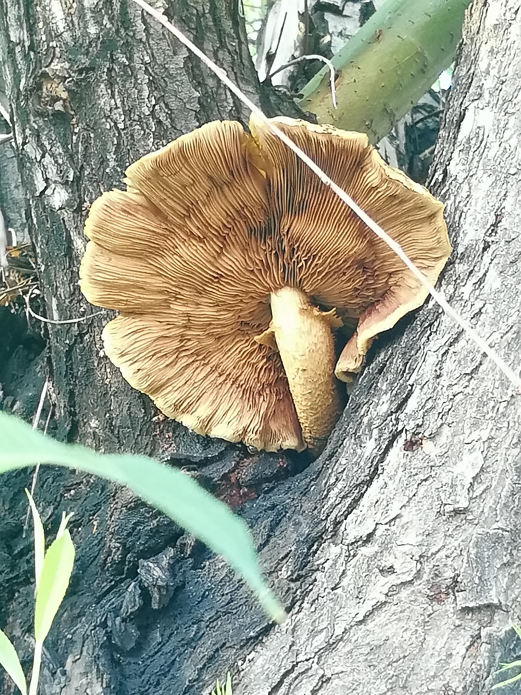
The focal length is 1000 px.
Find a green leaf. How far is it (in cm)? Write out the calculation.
Location: (52, 584)
Endpoints: (37, 641), (66, 530)
Size in pixels = √((66 − 37)² + (641 − 530)²) = 115 px
Actual size ≈ 4.5 cm
Depth = focal length × actual size ÷ size in pixels = 1000 × 4.5 ÷ 115 = 39.1 cm
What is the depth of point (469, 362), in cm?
55.8
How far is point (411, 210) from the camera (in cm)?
57.2
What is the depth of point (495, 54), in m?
0.587
